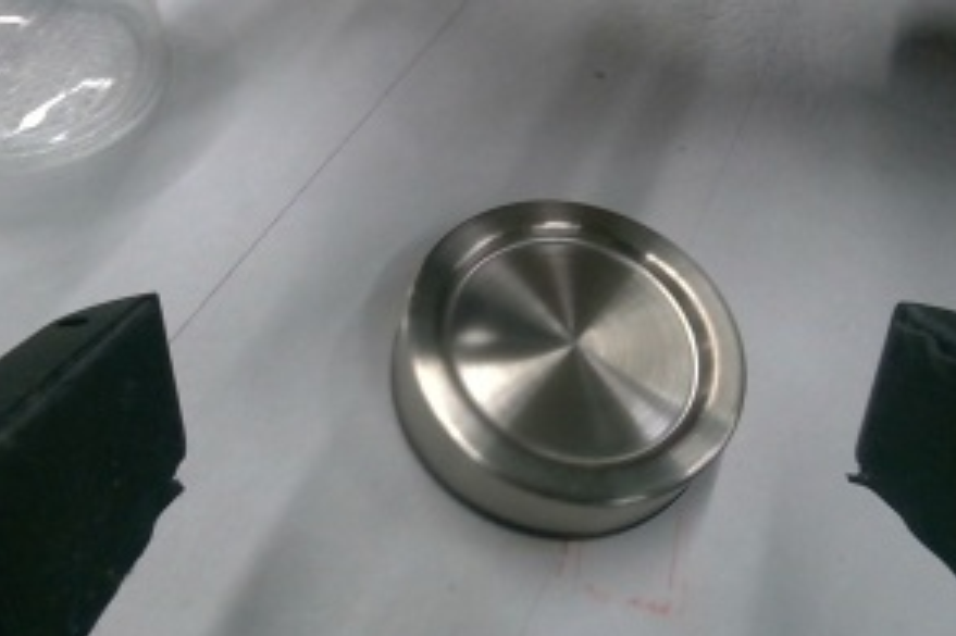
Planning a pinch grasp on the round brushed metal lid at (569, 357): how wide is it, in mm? 69 millimeters.
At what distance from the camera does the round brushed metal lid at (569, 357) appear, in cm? 14.5 centimeters.
